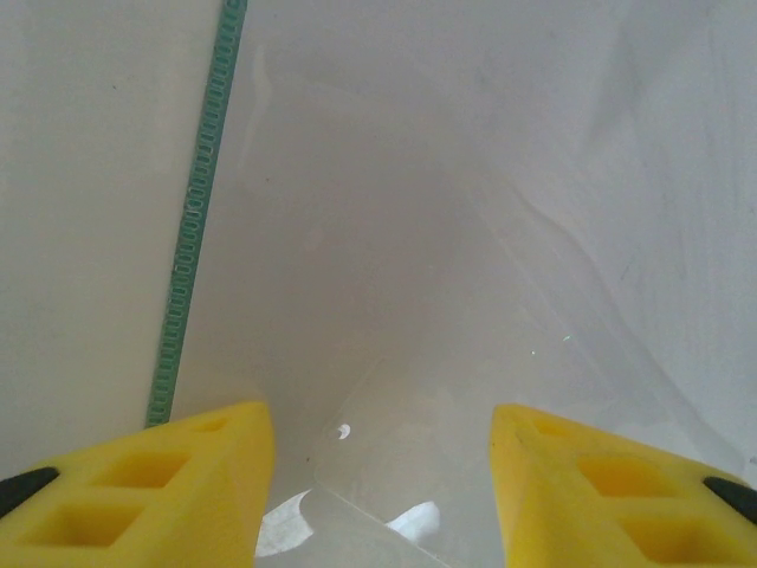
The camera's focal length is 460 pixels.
Prompt: How far do I shift left or right to line up with the files located at (392, 237) in millimeters?
Response: right by 2 mm

Prompt: Which way, and how far, should the hand shift sideways to be centered on the thin green ridged strip located at (196, 225) in millimeters?
Response: left by 35 mm

Prompt: by how far is the thin green ridged strip located at (196, 225) above or below the gripper axis in the wrist cam image
Give it in millimeters.
Response: up by 39 mm

Prompt: Check the wrist cam and decide if the hand goes up or down to aim at the files located at (392, 237).
Response: up

Prompt: How far ahead of the fingertips is the thin green ridged strip located at (196, 225), measured along the gripper's pointing direction in millimeters?
Response: about 11 mm

Prompt: Along the gripper's pointing direction, how far is the fingertip plane from the files located at (392, 237) in millimeters?
Response: about 26 mm

